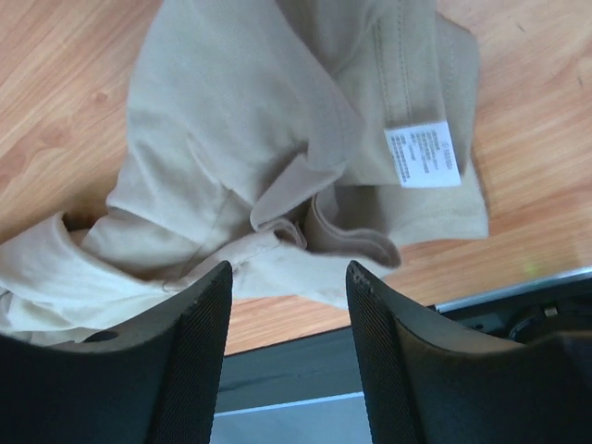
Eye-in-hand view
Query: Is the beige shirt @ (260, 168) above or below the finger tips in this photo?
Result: above
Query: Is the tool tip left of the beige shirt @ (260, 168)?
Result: no
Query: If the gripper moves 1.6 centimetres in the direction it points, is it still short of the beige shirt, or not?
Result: yes
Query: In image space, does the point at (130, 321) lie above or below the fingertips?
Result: below
